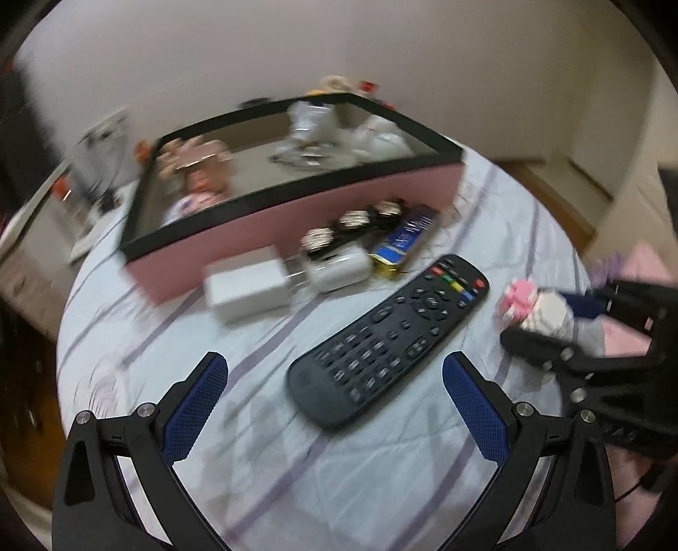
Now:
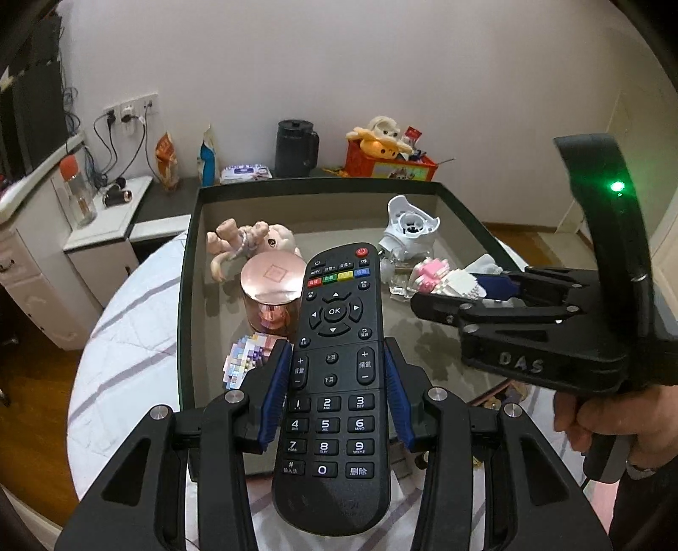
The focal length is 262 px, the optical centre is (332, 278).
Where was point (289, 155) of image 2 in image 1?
hidden
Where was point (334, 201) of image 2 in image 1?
[258, 123]
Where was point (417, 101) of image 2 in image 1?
[364, 56]
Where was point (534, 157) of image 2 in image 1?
[499, 88]
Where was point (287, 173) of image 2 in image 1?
hidden
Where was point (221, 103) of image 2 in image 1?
[185, 101]
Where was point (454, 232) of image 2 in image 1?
[365, 122]
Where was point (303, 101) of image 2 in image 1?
[257, 81]
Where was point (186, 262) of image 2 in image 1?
[148, 168]
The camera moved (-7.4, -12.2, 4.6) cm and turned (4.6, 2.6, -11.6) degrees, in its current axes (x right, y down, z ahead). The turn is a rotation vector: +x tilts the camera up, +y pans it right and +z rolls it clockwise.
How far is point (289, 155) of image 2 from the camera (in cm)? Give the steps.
Match in image 1: hidden, so can't triangulate
Depth by eye ≈ 86.3 cm
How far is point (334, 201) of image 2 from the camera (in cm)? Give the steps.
Match in image 1: (258, 123)
Lens distortion: too large to triangulate
Depth by eye ≈ 26.8 cm
